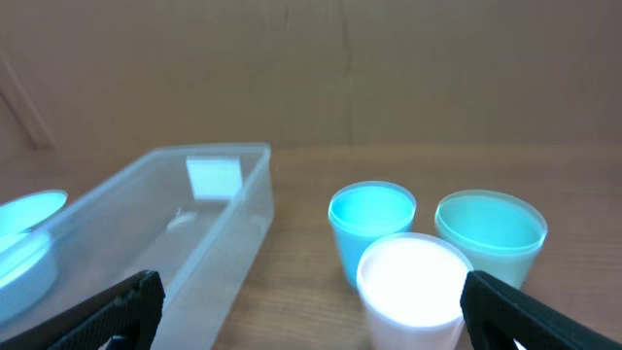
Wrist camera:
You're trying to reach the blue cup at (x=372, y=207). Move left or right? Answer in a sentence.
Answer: The blue cup at (x=372, y=207) lies to the gripper's right.
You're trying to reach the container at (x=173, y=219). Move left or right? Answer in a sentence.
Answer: The container at (x=173, y=219) lies to the gripper's left.
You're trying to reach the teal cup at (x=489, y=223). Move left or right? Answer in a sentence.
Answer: The teal cup at (x=489, y=223) lies to the gripper's right.
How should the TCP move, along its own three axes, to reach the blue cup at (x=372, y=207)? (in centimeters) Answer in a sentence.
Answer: The fingertips will meet the blue cup at (x=372, y=207) after a gripper-frame move of 6.5 centimeters to the right, 9.5 centimeters down and 20.9 centimeters forward.
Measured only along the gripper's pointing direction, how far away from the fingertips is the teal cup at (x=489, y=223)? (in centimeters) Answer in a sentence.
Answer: Only counting the approach direction, the teal cup at (x=489, y=223) is forward of the fingertip plane by 17.0 centimeters.
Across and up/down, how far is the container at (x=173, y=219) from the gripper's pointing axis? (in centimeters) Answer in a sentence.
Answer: The alignment correction needed for the container at (x=173, y=219) in the gripper's own frame is 20.2 centimeters to the left and 18.3 centimeters down.
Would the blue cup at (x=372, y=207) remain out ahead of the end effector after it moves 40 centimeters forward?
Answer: no
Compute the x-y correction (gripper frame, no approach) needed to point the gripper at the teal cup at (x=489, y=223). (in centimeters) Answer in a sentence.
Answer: To line the gripper up with the teal cup at (x=489, y=223) in its own frame, it should move 16.3 centimeters to the right and 8.8 centimeters down.
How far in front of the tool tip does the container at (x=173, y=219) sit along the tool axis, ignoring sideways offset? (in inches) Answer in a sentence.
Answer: The approach-axis offset between the TCP and the container at (x=173, y=219) is 12.7 inches.
